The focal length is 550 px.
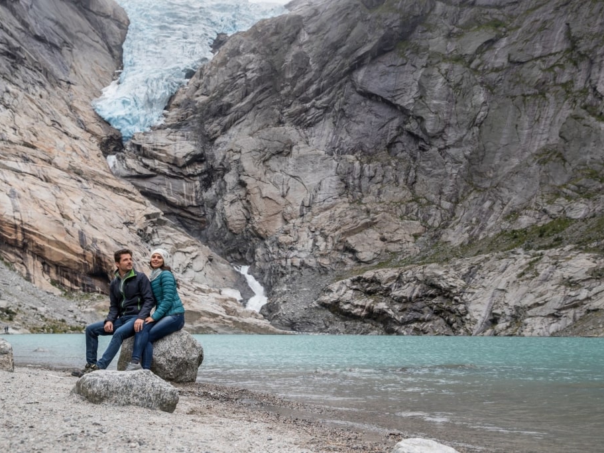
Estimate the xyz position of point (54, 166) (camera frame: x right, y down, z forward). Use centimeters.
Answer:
(-3164, -764, 7067)

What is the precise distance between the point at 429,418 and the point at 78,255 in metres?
56.2

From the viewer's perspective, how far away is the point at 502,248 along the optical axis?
2482 inches

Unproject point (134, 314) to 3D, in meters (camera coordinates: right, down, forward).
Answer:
(-3.14, 1.65, 10.36)

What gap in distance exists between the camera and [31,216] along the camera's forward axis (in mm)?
58664

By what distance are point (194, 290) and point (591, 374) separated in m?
54.4

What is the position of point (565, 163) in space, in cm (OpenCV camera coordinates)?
(3373, -807, 6926)

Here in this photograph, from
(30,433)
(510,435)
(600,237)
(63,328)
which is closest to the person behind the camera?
(30,433)

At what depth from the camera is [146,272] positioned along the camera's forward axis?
201 ft

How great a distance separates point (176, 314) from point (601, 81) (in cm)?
7867

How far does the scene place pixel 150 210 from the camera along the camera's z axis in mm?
77315

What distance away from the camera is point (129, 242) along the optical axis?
66488mm

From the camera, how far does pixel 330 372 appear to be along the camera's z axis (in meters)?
17.7

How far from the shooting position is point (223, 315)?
6137 centimetres

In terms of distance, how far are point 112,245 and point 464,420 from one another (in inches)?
2314

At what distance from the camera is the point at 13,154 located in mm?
66741

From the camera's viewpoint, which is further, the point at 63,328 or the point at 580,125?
the point at 580,125

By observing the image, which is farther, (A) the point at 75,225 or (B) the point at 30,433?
(A) the point at 75,225

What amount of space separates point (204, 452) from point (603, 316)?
50.0 metres

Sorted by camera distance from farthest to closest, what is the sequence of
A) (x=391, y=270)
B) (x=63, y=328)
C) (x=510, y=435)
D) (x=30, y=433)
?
(x=391, y=270)
(x=63, y=328)
(x=510, y=435)
(x=30, y=433)

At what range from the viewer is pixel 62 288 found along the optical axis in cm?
5695

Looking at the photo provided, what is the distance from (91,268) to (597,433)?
193 feet

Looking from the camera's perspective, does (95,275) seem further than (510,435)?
Yes
